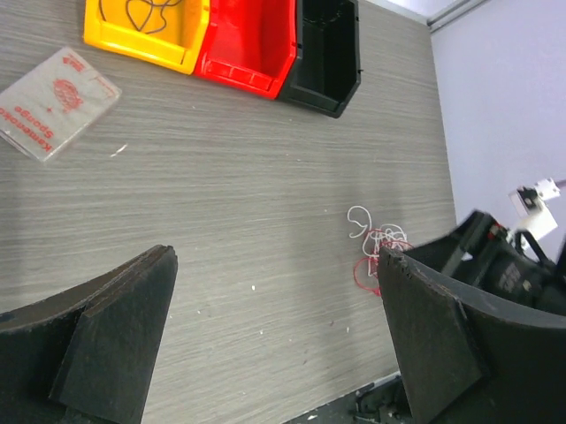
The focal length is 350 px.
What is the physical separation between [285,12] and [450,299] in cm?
49.0

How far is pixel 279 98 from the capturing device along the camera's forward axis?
50.6 cm

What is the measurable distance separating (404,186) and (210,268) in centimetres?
42.3

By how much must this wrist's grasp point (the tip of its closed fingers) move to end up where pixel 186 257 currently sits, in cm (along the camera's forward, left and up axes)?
(27.9, 11.7, -3.6)

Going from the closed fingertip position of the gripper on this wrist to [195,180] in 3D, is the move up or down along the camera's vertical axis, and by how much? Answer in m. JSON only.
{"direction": "up", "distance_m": 0.061}

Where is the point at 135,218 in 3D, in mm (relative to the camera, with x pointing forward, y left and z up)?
(401, 172, -5)

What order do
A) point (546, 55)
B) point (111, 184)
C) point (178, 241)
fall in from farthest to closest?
point (546, 55)
point (178, 241)
point (111, 184)

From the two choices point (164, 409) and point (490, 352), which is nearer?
point (490, 352)

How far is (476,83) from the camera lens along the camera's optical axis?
760mm

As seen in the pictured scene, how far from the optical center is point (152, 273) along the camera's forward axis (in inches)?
4.85

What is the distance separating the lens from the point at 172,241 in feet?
1.383

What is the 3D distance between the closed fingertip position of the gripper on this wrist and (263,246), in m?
0.342

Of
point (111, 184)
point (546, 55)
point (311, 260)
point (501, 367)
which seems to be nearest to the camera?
point (501, 367)

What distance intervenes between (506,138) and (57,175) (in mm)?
793

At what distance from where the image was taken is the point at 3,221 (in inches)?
13.19

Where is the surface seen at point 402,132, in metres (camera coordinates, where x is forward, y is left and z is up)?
(0.694, -0.238, 0.163)

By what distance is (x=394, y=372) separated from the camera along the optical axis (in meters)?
0.604

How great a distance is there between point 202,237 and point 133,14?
289mm

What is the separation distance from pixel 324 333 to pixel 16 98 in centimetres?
47.7

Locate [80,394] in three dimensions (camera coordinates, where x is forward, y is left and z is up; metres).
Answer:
(0.079, 0.047, -0.042)

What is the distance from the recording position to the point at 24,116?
332 mm

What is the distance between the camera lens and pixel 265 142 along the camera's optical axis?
1.680 feet

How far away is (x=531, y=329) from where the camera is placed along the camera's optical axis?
6.3 cm

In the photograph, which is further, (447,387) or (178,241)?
(178,241)

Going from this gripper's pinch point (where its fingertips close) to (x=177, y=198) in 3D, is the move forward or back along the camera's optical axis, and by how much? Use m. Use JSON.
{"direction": "forward", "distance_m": 0.281}

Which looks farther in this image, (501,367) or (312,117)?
(312,117)

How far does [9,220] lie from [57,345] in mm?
348
